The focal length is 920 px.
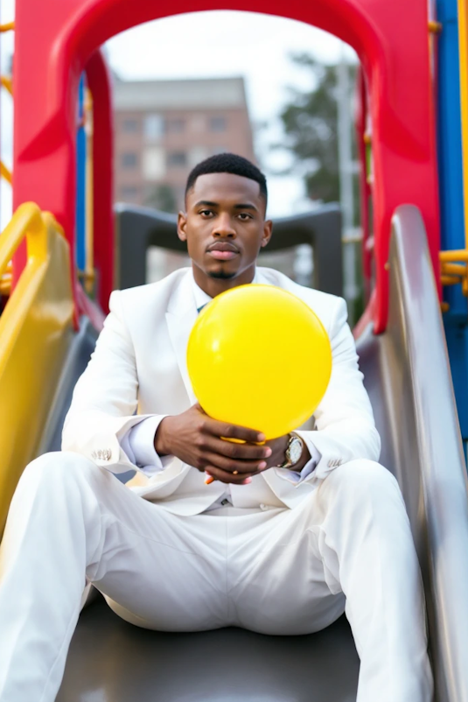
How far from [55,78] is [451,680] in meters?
2.63

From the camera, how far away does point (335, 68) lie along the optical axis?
103 feet

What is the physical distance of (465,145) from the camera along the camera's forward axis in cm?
347

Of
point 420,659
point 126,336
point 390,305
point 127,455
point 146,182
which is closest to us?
point 420,659

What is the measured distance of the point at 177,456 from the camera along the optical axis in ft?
6.56

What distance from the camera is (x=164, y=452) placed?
2.06m

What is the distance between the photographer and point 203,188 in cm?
260

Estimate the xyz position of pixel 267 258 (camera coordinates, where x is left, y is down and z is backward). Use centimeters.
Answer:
(-132, -366, -3654)

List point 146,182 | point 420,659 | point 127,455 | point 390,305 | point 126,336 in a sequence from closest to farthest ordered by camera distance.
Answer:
point 420,659
point 127,455
point 126,336
point 390,305
point 146,182

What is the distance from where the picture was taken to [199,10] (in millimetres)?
3770

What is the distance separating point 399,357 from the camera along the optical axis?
288 cm

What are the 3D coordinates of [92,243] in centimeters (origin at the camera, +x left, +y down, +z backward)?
(82, -62, -530)

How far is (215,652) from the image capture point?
2271mm

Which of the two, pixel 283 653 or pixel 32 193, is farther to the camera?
pixel 32 193

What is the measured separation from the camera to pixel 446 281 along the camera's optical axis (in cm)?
359

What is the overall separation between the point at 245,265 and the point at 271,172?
3035 cm

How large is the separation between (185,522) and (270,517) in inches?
8.7

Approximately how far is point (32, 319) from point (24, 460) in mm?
472

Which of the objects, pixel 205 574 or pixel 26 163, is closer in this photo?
pixel 205 574

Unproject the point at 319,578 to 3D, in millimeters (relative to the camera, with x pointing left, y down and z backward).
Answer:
(-198, 523, -2127)

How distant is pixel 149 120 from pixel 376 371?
52163 millimetres

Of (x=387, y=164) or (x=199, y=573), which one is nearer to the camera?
(x=199, y=573)

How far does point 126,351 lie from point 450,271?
1.42 meters
